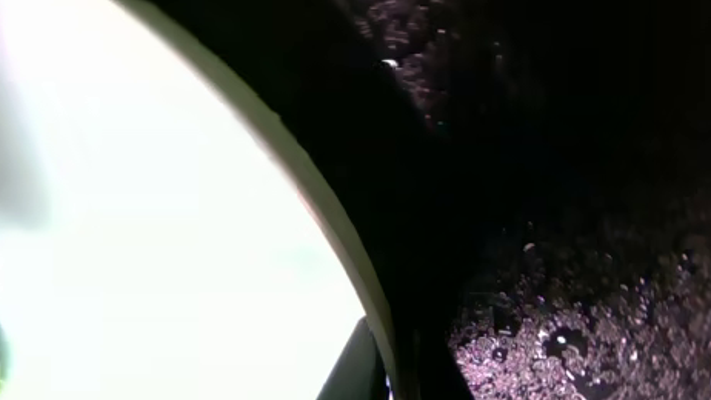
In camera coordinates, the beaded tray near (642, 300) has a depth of 8.0cm.
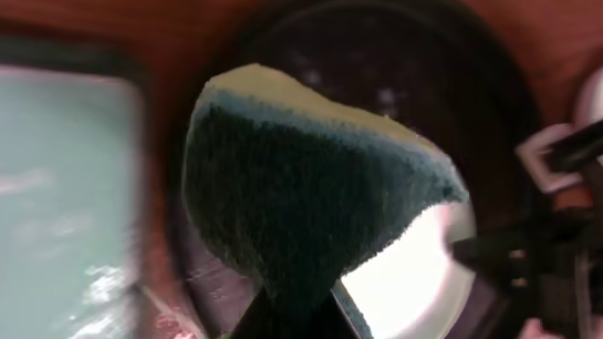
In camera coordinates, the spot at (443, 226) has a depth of 31.7cm.
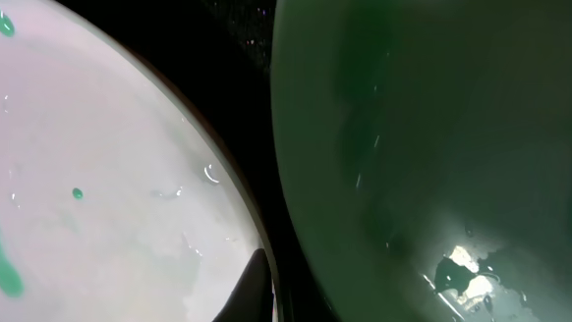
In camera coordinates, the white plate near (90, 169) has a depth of 10.3cm.
